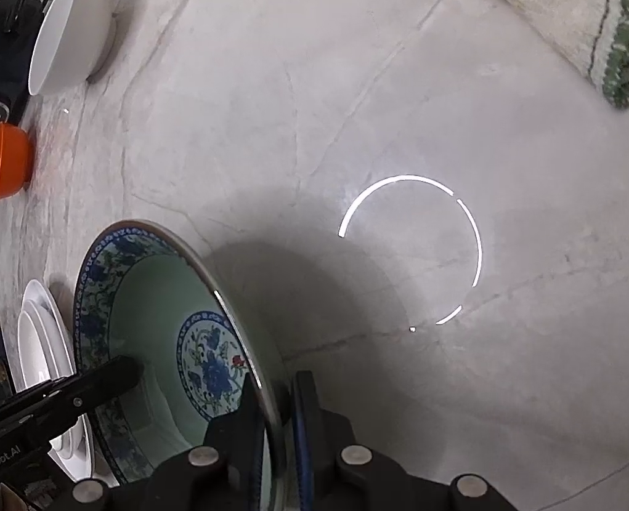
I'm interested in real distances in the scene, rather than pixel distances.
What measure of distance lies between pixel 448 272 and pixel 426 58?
73 mm

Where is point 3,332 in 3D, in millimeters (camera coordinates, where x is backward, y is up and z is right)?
(-597, -152, -660)

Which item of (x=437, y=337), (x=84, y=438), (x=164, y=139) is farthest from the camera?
(x=84, y=438)

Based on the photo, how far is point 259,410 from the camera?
0.301 ft

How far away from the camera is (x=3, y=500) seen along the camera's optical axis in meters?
0.119

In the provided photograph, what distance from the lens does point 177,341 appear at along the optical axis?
163 millimetres

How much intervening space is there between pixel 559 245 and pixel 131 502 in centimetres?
12.5

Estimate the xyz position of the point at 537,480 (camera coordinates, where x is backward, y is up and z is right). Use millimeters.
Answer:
(-93, -71, 77)

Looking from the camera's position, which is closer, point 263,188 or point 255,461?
point 255,461

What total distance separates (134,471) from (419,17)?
235mm

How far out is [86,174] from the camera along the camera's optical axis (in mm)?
274

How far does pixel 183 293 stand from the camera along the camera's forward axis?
0.156 meters

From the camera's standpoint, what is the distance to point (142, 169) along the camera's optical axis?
8.61 inches

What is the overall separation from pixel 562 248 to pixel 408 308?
5.5 cm

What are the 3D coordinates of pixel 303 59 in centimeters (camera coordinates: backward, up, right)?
(-14.5, 8.3, -0.3)

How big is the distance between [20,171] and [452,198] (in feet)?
1.612

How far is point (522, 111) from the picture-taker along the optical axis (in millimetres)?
99

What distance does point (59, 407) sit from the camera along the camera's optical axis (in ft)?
0.444

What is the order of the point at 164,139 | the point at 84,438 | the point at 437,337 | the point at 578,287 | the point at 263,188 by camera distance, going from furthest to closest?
the point at 84,438 → the point at 164,139 → the point at 263,188 → the point at 437,337 → the point at 578,287

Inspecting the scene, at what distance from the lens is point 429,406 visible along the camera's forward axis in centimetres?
11.8

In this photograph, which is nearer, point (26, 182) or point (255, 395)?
point (255, 395)

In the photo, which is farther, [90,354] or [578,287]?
[90,354]

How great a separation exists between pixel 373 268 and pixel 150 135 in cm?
16.7
